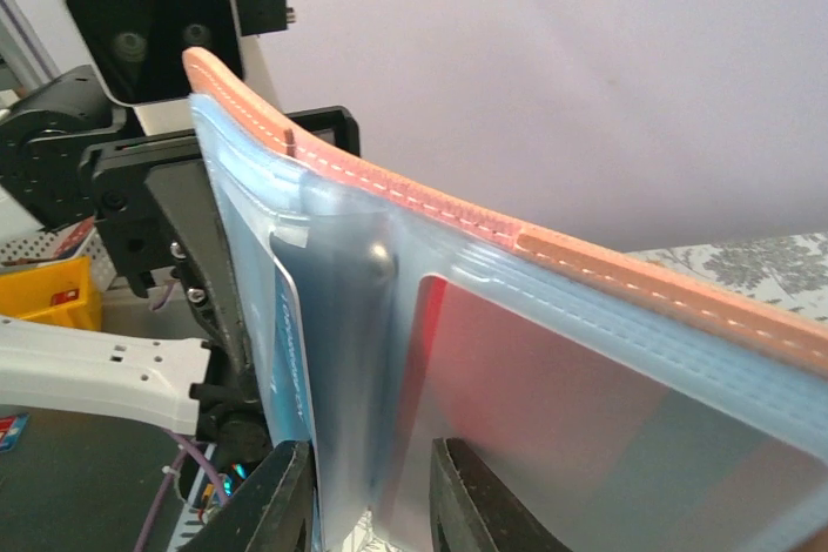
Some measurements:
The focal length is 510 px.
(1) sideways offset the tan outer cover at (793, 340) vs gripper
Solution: right by 0.043 m
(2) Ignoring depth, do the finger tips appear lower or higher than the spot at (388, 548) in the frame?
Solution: higher
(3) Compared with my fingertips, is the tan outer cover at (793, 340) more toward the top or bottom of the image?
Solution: top
